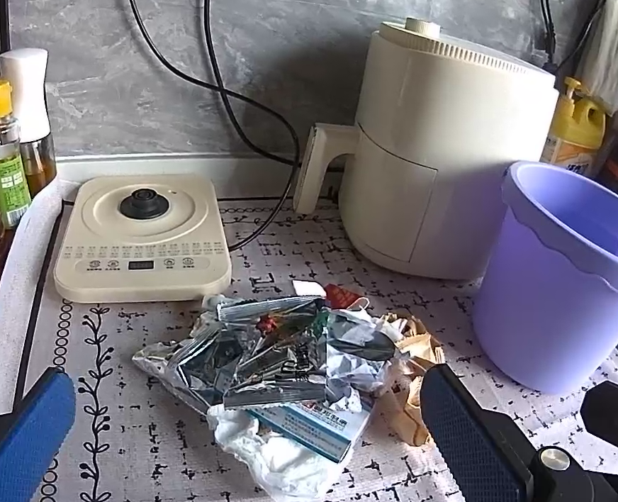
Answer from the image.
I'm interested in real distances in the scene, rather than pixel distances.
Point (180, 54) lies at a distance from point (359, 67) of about 24 centimetres.
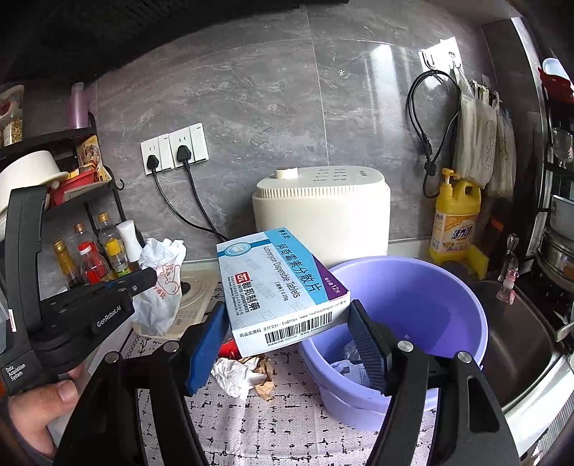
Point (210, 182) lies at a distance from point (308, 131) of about 25 centimetres.
